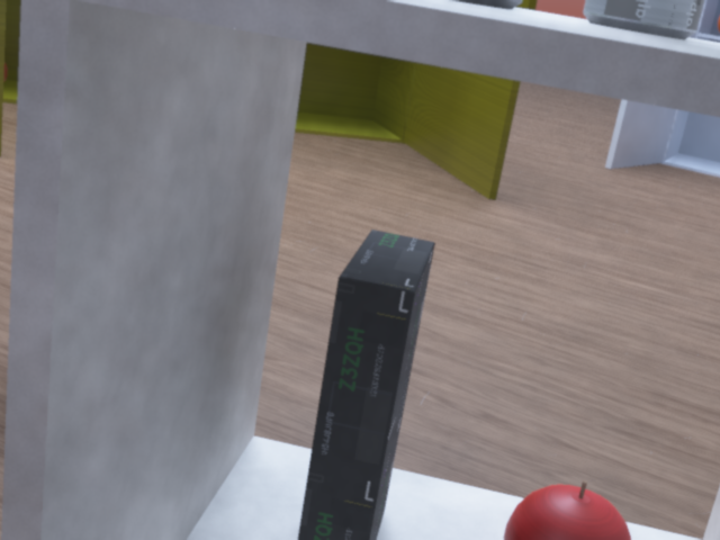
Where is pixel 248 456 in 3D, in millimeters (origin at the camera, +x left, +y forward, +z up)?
(76, 617, -126)

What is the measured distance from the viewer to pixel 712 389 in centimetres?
89.4

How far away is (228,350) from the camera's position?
1.730 feet

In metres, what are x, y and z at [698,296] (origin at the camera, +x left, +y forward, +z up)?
(-0.449, 1.195, -0.035)

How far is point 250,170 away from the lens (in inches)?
19.44

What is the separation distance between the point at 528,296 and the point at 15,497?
0.829 metres

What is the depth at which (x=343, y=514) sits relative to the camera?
474mm

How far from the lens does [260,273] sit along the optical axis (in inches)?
22.21

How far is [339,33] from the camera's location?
256 mm

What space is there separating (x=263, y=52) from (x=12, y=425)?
24.0cm

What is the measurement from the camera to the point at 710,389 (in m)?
0.894

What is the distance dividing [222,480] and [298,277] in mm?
462

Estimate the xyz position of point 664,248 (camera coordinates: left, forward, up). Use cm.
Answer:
(-47.9, 141.9, 3.5)

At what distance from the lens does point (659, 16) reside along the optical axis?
1.314 feet

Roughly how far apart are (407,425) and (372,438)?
0.272 meters

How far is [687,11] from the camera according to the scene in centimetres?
40.4

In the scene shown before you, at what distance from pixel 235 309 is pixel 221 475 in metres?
0.117

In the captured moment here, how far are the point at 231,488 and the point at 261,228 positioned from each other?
0.168m
